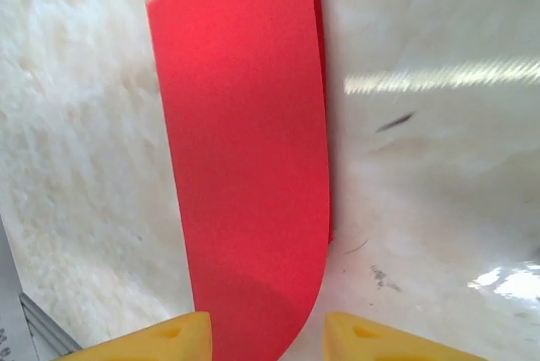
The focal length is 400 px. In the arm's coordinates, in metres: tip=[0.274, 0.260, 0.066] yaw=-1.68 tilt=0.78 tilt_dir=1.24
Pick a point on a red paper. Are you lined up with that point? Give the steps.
Red paper: at (237, 39)
Where the gripper would land if it went straight down: (387, 248)
Gap right in the picture ≈ -0.065 m
Gap up in the picture ≈ 0.067 m
Picture right, in the arm's axes = (cos(yaw), sin(yaw)) = (cos(-1.68), sin(-1.68)) = (-0.109, -0.994)
Picture up, in the arm's axes = (-sin(yaw), cos(yaw)) = (0.994, -0.109)
Move = gap right * picture right + gap up * picture up = -0.065 * (-0.109, -0.994) + 0.067 * (0.994, -0.109) = (0.074, 0.057) m
Target = tip + move = (0.274, 0.260) + (0.074, 0.057) = (0.348, 0.317) m
Length of the move = sqrt(0.074^2 + 0.057^2) = 0.093 m
Lined up (within 0.02 m)? 0.093 >= 0.02, so no
